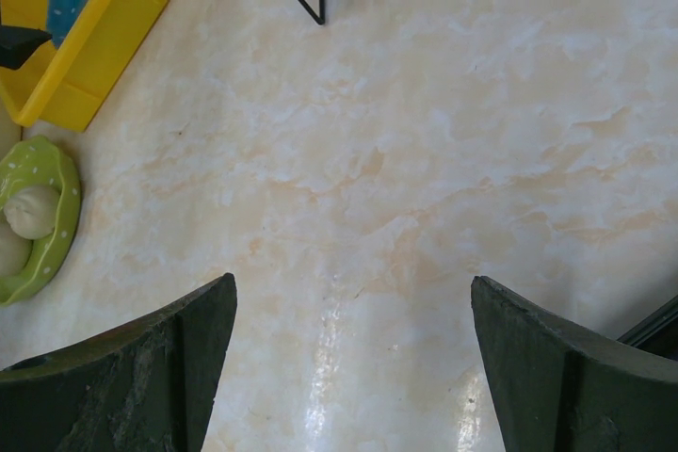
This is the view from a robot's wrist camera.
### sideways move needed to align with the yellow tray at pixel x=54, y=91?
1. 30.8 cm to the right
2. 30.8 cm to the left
2

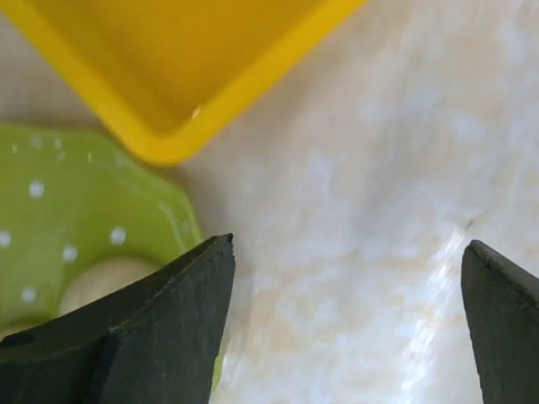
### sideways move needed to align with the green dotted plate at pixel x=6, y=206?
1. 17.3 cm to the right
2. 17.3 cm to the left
2

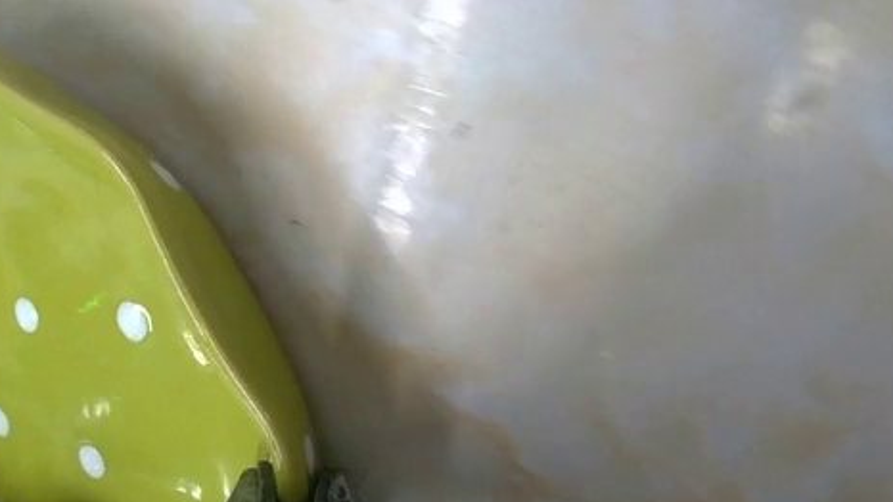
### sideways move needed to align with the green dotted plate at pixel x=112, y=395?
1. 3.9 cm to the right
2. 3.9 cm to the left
2

